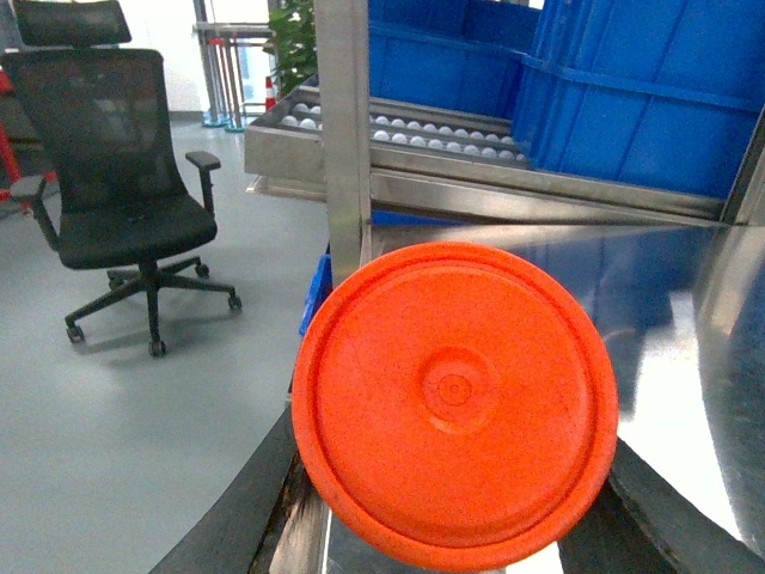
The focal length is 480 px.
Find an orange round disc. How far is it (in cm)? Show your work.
Location: (456, 409)
Endpoints: (293, 407), (617, 407)
Span in the image = 617 − 293 = 324 px
Real span ≈ 4.5 cm
Distance = focal length × real span ÷ span in the image = 480 × 4.5 ÷ 324 = 6.7 cm
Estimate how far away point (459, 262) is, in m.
0.071
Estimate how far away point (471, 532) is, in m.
0.064
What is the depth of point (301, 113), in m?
1.038
